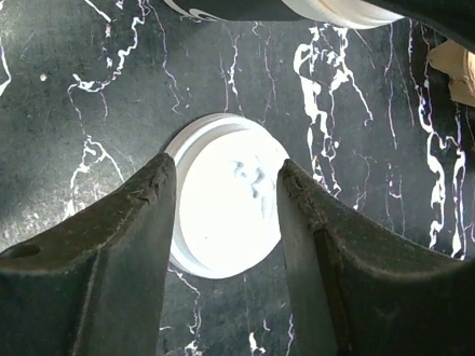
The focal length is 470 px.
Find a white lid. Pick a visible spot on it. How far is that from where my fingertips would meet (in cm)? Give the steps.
Where the fingertips would meet: pixel (223, 167), depth ≈ 14.9 cm
White lid: pixel (225, 150), depth ≈ 24.6 cm
Ahead = object depth - fingertip depth = 24.6 - 14.9 = 9.7 cm
Right of the fingertips ≈ -0.1 cm
Down from the fingertips ≈ 0.3 cm
Distance = sqrt(ahead^2 + right^2 + down^2) = sqrt(9.7^2 + (-0.1)^2 + 0.3^2) = 9.7 cm
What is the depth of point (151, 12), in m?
0.237
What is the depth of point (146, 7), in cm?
23.5
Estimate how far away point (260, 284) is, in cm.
28.5
